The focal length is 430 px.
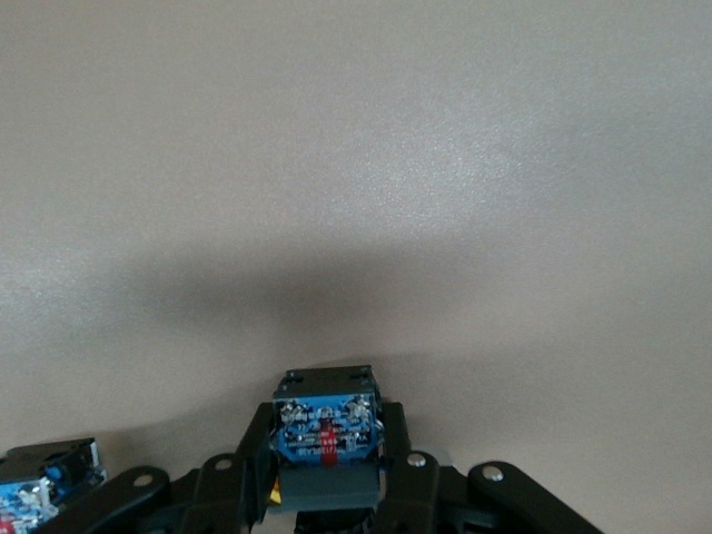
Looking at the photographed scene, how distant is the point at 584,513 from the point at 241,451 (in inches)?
5.30

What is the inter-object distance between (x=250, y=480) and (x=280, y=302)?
6.1cm

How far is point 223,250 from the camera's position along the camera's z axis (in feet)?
0.51

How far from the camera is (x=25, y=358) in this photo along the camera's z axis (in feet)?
0.53

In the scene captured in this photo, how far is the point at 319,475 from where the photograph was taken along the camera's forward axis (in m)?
0.14

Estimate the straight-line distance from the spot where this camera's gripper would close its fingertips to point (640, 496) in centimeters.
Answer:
12.3

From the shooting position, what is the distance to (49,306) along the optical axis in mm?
158

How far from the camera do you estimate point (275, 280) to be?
0.517ft

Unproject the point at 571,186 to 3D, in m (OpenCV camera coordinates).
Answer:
(0.077, -0.030, 0.154)

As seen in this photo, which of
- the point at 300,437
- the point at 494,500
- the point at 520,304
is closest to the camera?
the point at 494,500

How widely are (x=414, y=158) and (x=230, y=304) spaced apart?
8.5 centimetres

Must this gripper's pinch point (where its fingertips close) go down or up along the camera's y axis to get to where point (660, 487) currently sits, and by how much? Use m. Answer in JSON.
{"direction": "down", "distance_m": 0.025}

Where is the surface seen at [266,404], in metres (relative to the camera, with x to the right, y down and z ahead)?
(-0.034, 0.049, 0.157)

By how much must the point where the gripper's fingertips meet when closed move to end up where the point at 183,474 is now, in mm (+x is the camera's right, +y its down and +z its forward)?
(-57, 19, 1)

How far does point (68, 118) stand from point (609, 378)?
8.65 inches

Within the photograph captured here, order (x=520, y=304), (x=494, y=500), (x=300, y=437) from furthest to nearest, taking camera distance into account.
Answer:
(x=520, y=304) → (x=300, y=437) → (x=494, y=500)

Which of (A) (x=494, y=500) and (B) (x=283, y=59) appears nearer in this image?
(A) (x=494, y=500)

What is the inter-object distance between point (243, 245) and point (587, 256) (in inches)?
4.95

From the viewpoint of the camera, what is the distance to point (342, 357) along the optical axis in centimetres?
16.0

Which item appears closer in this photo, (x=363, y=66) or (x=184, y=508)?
(x=184, y=508)

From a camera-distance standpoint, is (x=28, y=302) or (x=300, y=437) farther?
(x=28, y=302)

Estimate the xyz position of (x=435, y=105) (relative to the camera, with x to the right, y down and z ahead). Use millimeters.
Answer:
(27, -58, 152)

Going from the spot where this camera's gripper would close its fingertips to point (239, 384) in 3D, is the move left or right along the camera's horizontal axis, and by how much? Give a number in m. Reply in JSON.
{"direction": "left", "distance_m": 0.034}

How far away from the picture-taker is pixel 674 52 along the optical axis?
15.0 centimetres

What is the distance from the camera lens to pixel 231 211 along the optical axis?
6.12 inches

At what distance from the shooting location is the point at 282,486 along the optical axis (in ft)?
0.45

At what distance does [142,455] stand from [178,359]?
41 millimetres
